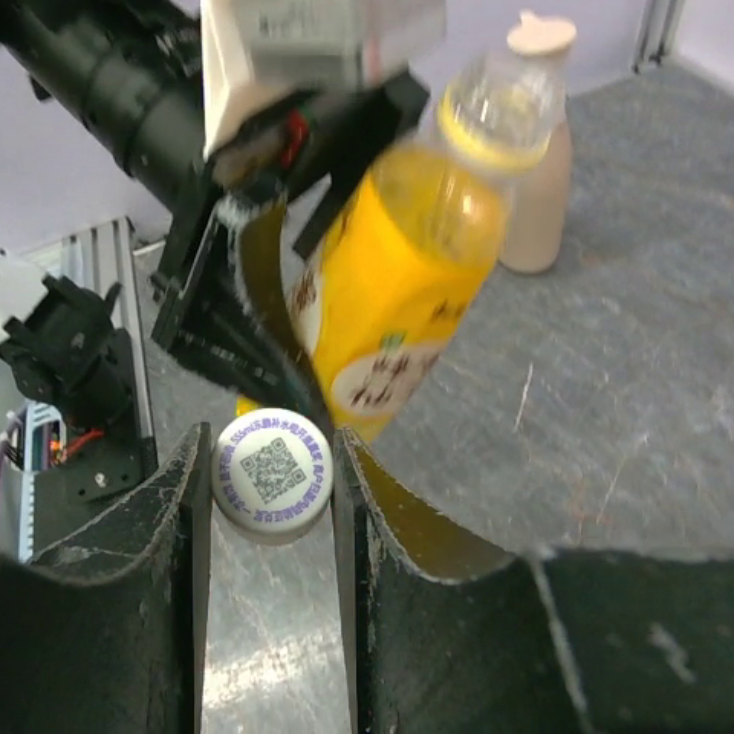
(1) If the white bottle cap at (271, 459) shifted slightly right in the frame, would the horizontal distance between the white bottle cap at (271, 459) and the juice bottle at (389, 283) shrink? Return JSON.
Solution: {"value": "yes"}
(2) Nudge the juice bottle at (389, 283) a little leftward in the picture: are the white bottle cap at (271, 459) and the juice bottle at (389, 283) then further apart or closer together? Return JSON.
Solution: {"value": "closer together"}
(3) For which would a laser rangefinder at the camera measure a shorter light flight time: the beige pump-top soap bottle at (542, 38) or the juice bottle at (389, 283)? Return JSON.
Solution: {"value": "the juice bottle"}
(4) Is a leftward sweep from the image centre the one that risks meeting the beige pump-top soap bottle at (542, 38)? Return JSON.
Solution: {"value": "no"}
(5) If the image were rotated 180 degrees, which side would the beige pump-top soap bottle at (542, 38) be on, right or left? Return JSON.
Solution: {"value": "left"}
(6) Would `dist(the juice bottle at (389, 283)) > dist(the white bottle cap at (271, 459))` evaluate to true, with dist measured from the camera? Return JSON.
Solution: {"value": "yes"}
